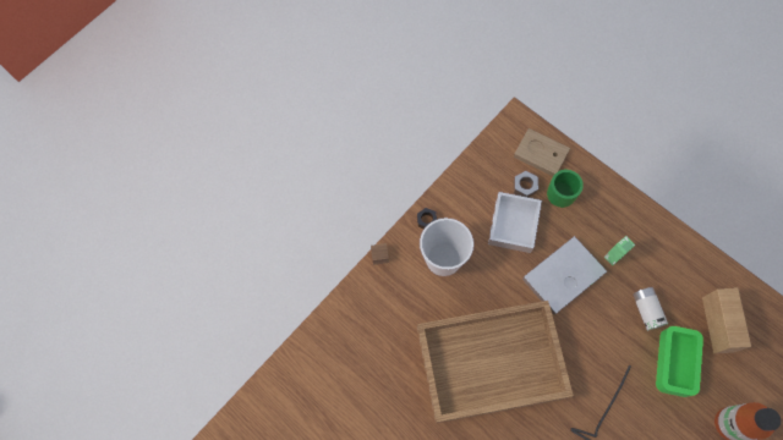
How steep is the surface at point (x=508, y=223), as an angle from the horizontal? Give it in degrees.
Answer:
About 0 deg.
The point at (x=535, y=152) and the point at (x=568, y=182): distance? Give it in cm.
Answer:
About 8 centimetres.
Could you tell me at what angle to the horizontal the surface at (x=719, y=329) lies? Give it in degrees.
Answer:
About 89 deg.
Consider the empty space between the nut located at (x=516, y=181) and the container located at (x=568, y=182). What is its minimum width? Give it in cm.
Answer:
About 2 centimetres.
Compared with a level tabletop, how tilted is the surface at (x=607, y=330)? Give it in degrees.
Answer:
About 0 deg.
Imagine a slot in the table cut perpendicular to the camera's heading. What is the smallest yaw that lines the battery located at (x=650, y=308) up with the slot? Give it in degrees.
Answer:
About 75 deg.
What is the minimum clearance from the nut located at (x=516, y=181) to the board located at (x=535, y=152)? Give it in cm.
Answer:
About 2 centimetres.
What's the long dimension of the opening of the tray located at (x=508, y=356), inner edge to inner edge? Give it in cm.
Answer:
About 19 centimetres.
